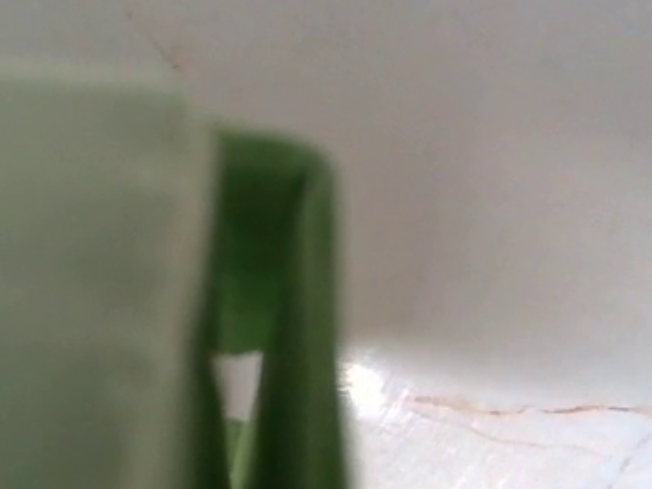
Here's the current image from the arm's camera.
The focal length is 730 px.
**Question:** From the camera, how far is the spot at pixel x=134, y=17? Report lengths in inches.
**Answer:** about 3.6 inches

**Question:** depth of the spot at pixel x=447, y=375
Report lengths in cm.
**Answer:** about 11.4 centimetres

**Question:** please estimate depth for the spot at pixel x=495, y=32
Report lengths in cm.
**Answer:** about 9.4 centimetres

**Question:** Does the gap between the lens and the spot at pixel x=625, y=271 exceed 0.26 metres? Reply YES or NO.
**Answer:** NO

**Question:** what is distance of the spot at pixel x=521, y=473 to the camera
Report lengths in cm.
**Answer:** about 12.1 centimetres

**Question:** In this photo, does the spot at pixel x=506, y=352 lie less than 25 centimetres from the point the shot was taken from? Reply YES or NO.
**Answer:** YES

